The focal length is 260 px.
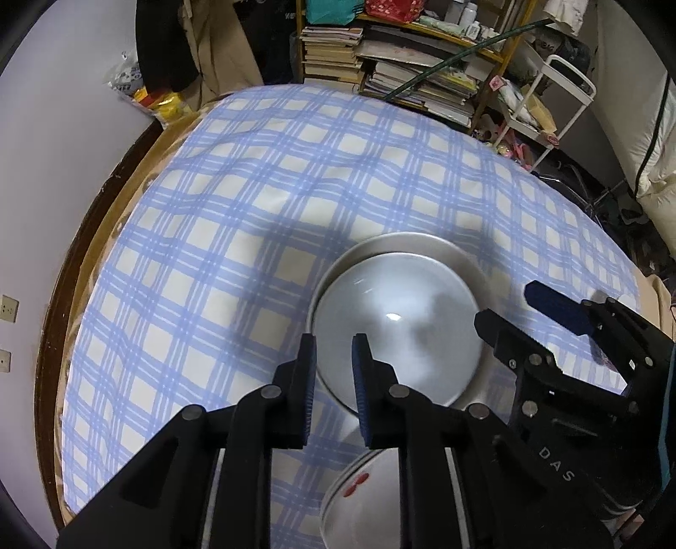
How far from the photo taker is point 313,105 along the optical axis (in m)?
0.302

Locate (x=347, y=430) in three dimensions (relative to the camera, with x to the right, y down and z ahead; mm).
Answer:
(11, 128, 188)

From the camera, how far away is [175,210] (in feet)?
0.810

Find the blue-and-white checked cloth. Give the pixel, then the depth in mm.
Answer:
(220, 220), 233 mm

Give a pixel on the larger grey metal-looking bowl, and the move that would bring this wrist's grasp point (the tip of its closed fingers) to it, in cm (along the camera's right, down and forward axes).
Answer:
(423, 247), offset (6.1, -5.4, 4.0)

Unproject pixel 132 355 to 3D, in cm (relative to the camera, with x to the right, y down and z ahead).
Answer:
(-20.2, 8.0, 19.3)

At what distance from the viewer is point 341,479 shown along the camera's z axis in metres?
0.150

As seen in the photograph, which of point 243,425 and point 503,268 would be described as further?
point 503,268

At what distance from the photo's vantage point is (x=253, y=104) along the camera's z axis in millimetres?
314

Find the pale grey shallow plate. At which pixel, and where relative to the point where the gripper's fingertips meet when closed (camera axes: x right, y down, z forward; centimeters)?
[397,334], offset (4.1, 0.3, 3.1)

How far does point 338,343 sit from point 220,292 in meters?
0.120

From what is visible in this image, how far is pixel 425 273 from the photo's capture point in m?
0.160

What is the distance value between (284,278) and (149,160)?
35.0cm

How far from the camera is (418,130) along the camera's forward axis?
29.3cm

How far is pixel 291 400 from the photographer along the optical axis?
76 millimetres

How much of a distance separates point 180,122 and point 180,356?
387 millimetres

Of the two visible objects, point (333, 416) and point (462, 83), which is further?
point (462, 83)

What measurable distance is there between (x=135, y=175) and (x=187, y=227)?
25.2 cm

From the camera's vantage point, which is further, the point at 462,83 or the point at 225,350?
the point at 462,83

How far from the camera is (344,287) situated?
162 millimetres
